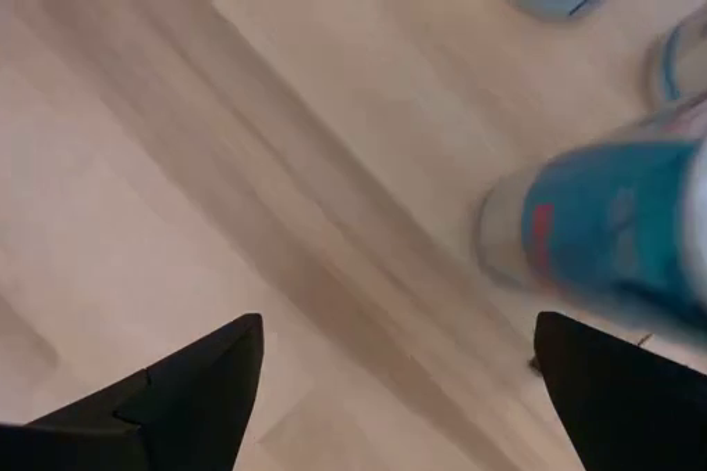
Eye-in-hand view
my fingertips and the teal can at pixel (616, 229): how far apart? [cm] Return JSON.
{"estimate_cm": 5.4}
